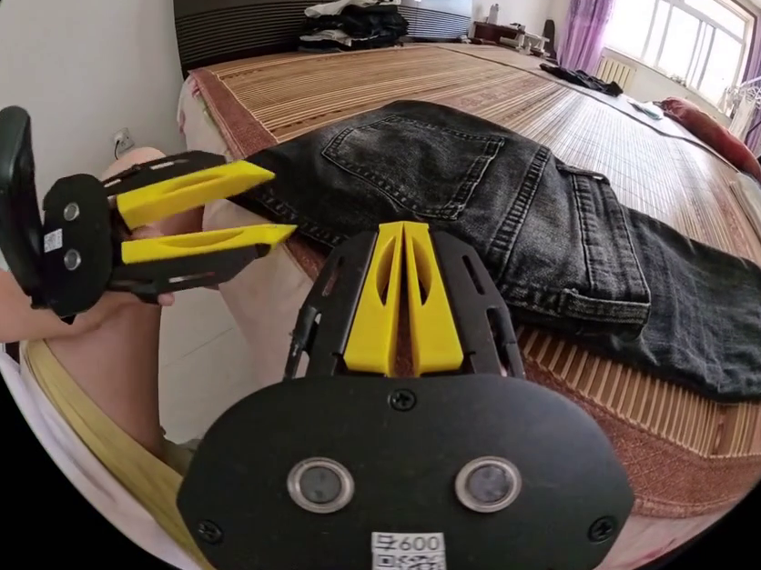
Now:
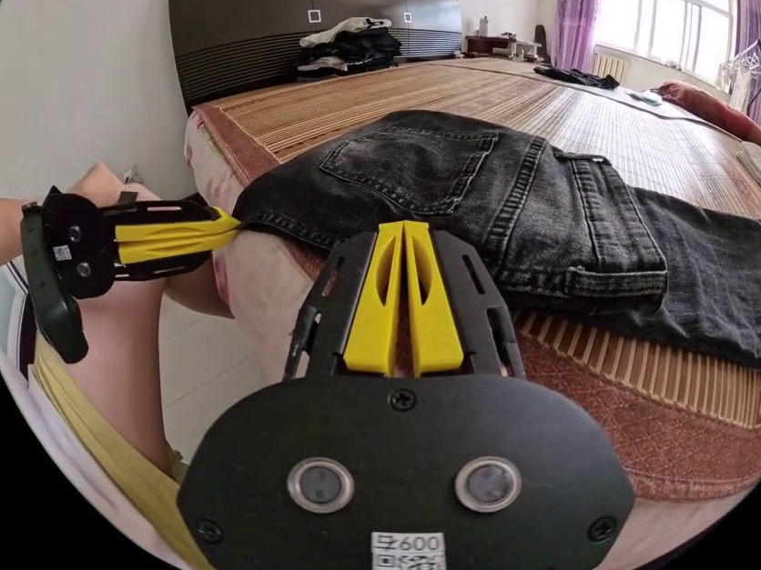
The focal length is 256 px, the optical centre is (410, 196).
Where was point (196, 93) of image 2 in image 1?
[193, 56]
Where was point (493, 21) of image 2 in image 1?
[504, 9]
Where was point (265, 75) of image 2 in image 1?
[265, 42]
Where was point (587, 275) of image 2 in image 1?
[580, 298]
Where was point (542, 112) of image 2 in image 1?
[545, 114]
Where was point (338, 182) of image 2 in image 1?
[340, 173]
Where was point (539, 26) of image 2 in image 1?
[549, 21]
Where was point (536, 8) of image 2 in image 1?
[549, 2]
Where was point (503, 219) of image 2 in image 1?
[506, 232]
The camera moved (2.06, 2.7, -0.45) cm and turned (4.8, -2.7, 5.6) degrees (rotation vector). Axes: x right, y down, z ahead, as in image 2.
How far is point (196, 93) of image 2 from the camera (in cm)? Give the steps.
Same point in image 1: (193, 56)
Lens distortion: too large to triangulate
Estimated depth ≈ 109.8 cm
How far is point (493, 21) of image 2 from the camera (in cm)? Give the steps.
Same point in image 1: (504, 9)
Lens distortion: too large to triangulate
Estimated depth ≈ 315.9 cm
